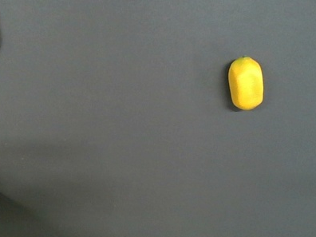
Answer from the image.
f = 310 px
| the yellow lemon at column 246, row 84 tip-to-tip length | 8.1 cm |
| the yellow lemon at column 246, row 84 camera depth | 45.7 cm |
